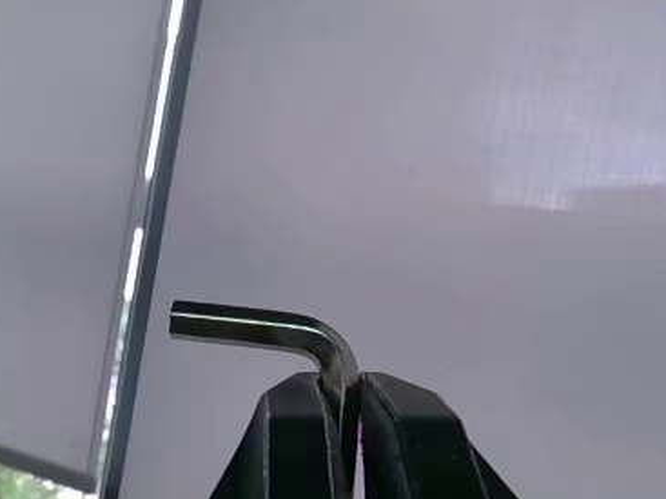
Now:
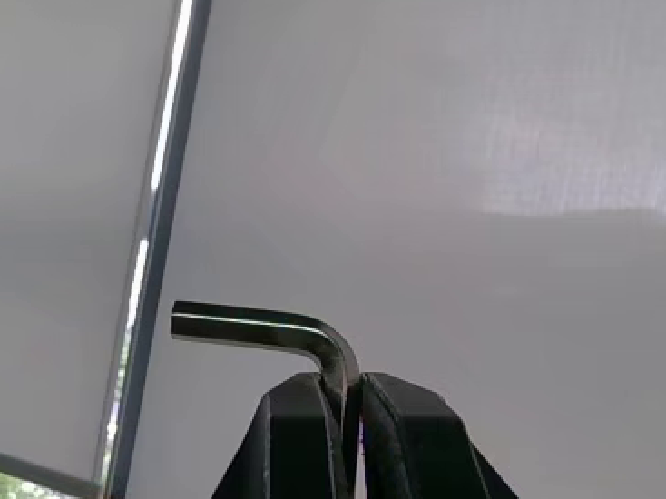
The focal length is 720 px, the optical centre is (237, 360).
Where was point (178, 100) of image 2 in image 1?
[173, 81]
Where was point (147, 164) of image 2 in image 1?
[141, 151]
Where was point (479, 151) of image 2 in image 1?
[483, 131]
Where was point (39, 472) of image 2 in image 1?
[32, 463]
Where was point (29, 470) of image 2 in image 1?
[23, 461]
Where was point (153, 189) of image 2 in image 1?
[147, 177]
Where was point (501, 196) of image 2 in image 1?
[505, 179]
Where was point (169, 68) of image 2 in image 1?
[163, 47]
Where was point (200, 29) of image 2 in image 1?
[194, 6]
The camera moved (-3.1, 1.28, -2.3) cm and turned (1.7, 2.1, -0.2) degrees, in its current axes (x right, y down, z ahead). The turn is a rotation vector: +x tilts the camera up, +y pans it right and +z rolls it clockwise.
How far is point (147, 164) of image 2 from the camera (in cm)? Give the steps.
In image 1: (141, 151)
Lens distortion: small
With the camera's turn undone = (141, 151) rotated by (-1.7, -2.1, 0.2) degrees = (116, 173)
Shift in x = 116 − 147 = -31 px
Pixels from centre = 116 − 237 = -121 px
Depth = (focal length × move right − pixels from centre × move ahead) / shift = (720 × (-3.1) − (-121) × (-2.3)) / (-31) = (-2232 − 278.3) / (-31) = -2510.3 / (-31) = 81.0 cm
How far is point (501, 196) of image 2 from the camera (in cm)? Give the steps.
In image 1: (505, 179)
Lens distortion: small
With the camera's turn undone = (505, 179) rotated by (-1.7, -2.1, 0.2) degrees = (474, 205)
Shift in x = 474 − 501 = -27 px
Pixels from centre = 474 − 237 = 237 px
Depth = (focal length × move right − pixels from centre × move ahead) / shift = (720 × (-3.1) − 237 × (-2.3)) / (-27) = (-2232 − (-545.1)) / (-27) = -1686.9 / (-27) = 62.5 cm
